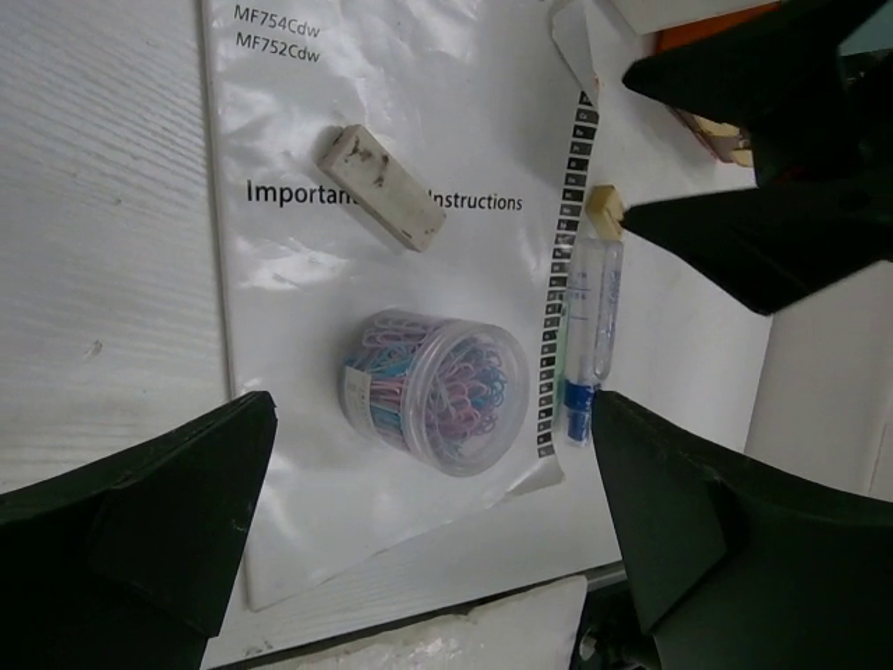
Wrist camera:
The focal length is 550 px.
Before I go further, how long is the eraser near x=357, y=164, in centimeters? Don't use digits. Six centimetres.
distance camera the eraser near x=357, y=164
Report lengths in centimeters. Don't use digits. Twenty-one centimetres.
